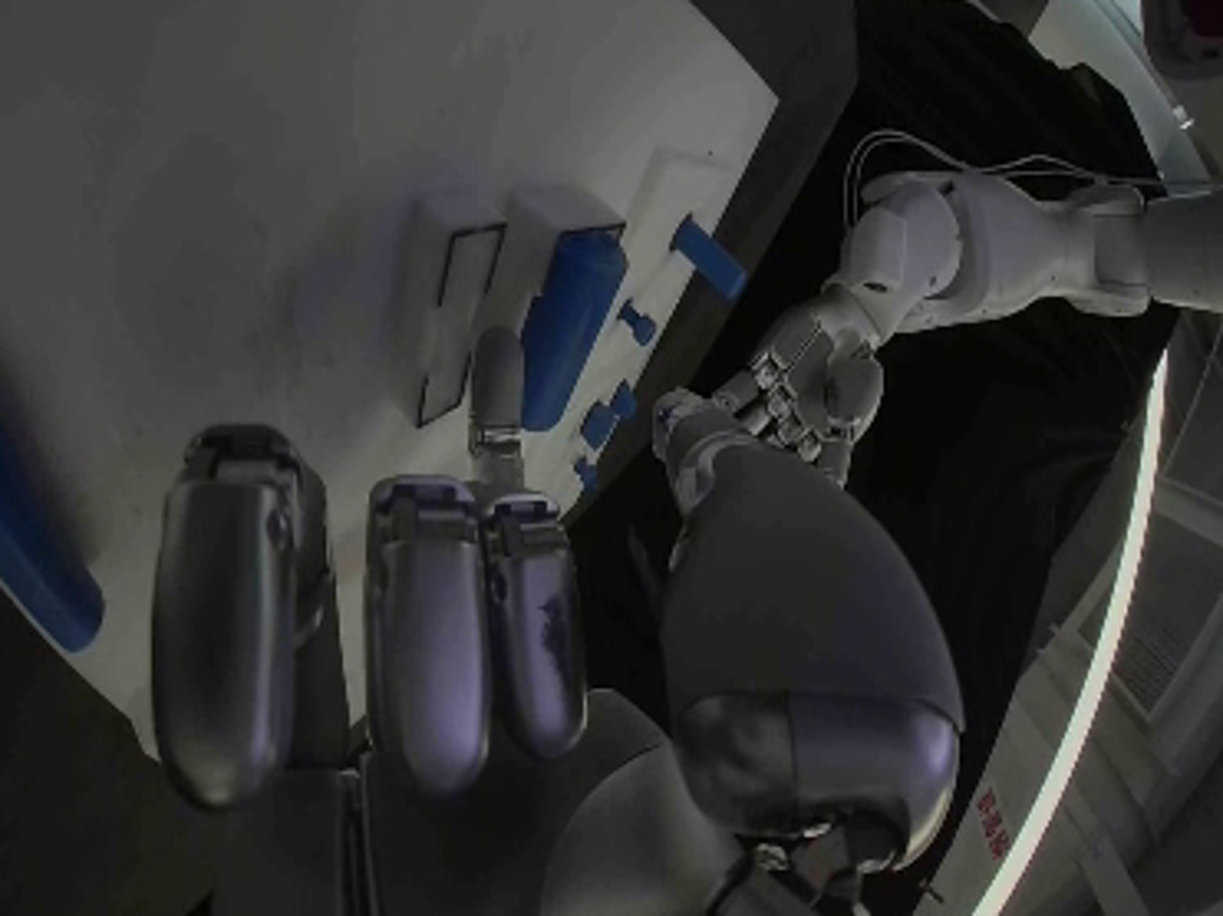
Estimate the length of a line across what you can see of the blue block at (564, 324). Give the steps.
True size ≈ 2.2 cm
Opposite edges: (529, 310), (596, 337)
Apparent size = √((596 - 529)² + (337 - 310)²) = 72 px
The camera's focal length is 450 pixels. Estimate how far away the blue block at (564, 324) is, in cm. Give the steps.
Depth = focal length · true size / apparent size = 450 · 2.2 / 72 = 13.8 cm
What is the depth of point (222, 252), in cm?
6.1
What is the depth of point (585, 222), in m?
0.13
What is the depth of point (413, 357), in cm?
11.3
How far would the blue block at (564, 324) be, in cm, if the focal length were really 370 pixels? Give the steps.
Depth = focal length · true size / apparent size = 370 · 2.2 / 72 = 11.3 cm
